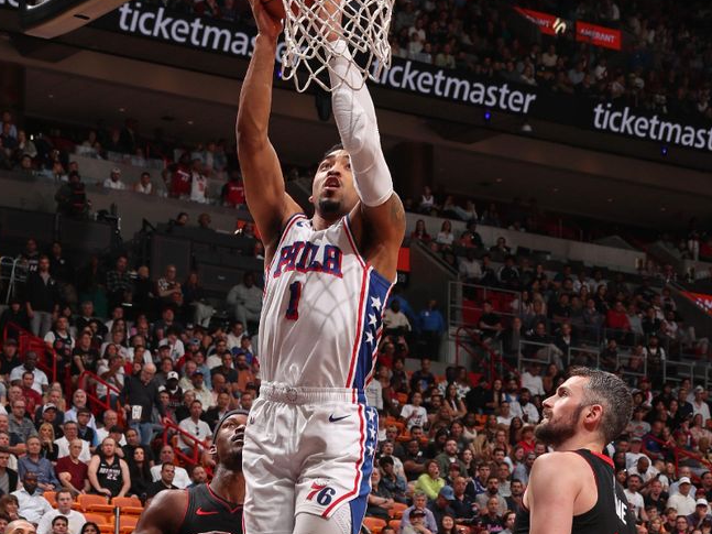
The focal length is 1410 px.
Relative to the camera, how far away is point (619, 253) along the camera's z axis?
1024 inches

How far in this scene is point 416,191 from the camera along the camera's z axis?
81.0 feet

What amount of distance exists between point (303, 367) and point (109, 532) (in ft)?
26.4

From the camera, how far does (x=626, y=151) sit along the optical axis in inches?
997

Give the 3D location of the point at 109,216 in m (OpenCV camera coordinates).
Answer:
(-3.37, -0.69, 19.20)

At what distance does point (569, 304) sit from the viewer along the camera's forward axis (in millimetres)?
21791

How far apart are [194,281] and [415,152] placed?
295 inches

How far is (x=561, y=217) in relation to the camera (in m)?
28.7

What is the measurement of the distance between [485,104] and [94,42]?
6.28 meters

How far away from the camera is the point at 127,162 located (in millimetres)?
21724

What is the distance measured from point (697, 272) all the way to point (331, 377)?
75.7 feet

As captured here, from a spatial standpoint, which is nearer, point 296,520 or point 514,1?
point 296,520

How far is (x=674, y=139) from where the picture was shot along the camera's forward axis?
24.3 metres

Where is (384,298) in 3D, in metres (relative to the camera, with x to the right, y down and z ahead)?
(0.09, 0.10, 4.53)

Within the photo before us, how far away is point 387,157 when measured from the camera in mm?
25395

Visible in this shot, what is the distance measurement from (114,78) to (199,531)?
17.6m

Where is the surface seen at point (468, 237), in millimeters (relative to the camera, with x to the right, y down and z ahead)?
(1862, -493, 23410)

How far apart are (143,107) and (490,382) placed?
7.87 meters

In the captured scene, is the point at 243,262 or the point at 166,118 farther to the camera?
the point at 166,118

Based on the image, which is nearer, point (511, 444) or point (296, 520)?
point (296, 520)

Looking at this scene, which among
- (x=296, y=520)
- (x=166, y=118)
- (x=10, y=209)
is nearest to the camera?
(x=296, y=520)

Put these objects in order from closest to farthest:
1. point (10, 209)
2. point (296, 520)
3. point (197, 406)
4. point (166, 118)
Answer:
point (296, 520), point (197, 406), point (10, 209), point (166, 118)

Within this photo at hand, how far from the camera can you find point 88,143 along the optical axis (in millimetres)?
21683
